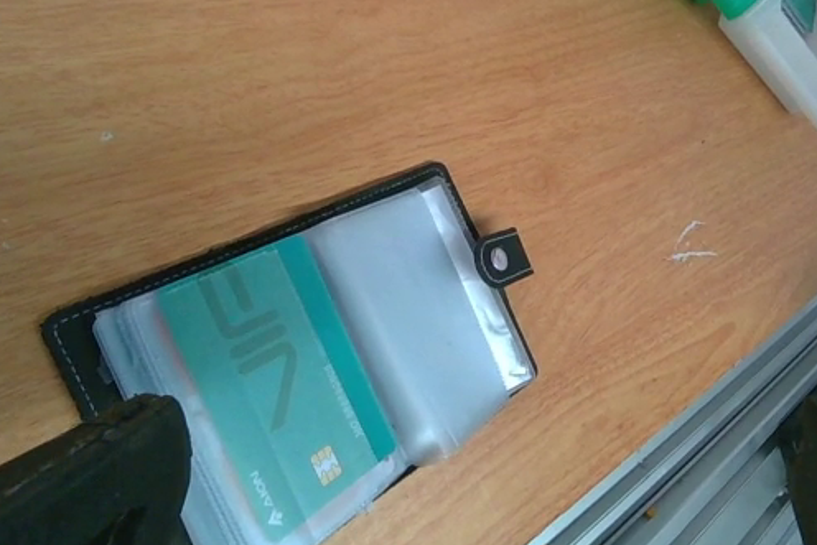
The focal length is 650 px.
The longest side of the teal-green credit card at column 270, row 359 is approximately 3.3 inches.
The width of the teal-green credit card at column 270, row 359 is 2.0 inches.
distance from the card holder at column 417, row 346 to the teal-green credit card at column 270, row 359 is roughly 2.1 inches
